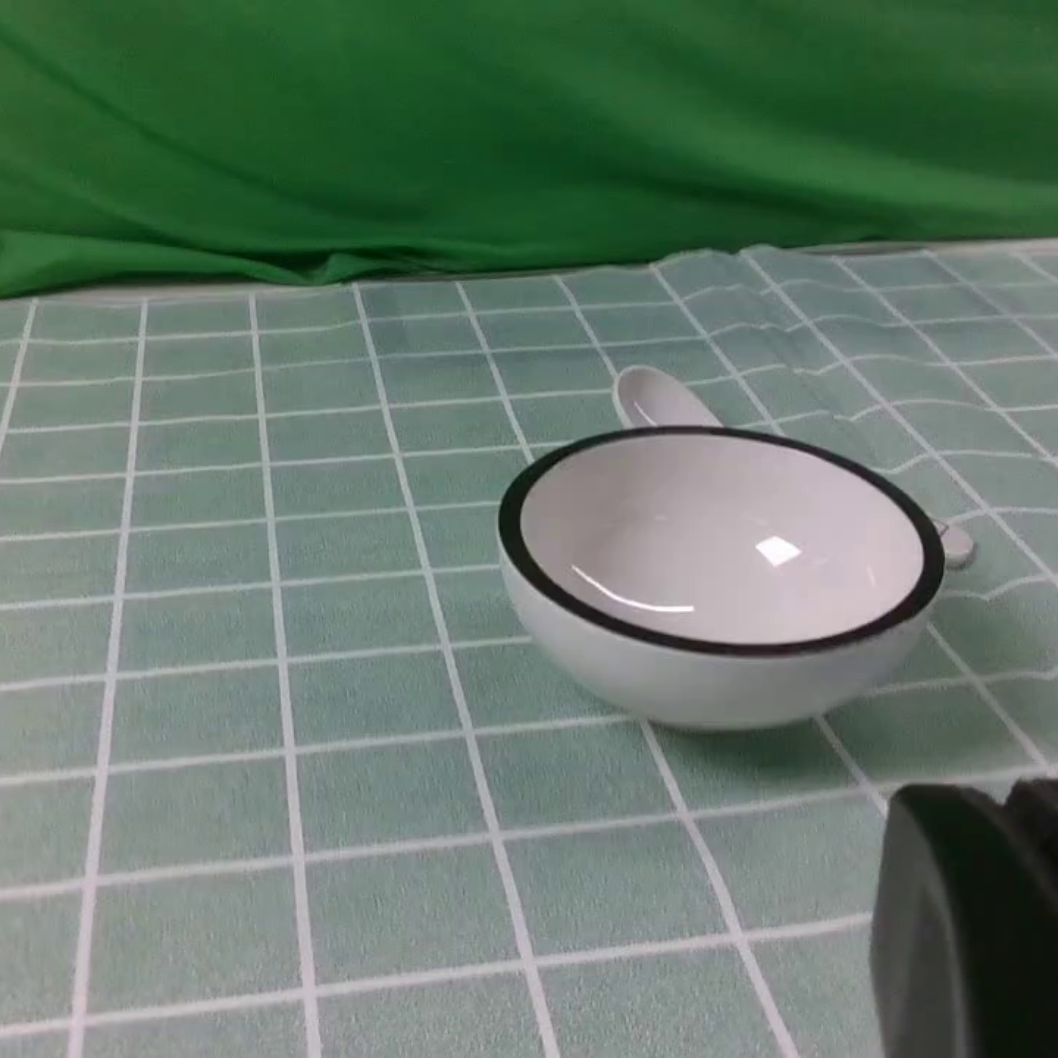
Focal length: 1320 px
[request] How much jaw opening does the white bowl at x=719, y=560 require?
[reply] 107 mm.
